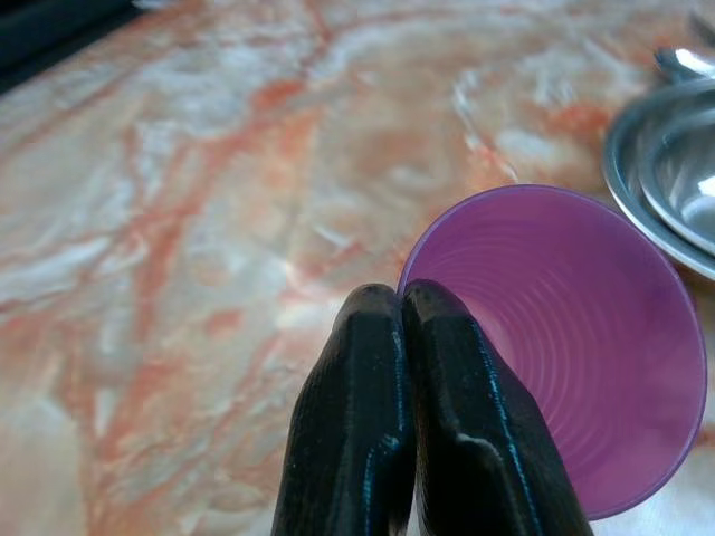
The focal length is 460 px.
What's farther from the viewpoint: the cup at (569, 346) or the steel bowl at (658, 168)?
The steel bowl is the more distant one.
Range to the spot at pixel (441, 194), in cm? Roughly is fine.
31 centimeters, roughly.
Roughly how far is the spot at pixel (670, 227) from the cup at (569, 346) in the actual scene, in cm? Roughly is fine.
My estimate is 12 centimeters.
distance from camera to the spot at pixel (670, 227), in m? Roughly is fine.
0.22 meters from the camera.
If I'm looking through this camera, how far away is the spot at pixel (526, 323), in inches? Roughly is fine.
Roughly 6 inches from the viewpoint.
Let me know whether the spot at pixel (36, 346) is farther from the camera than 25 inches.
no
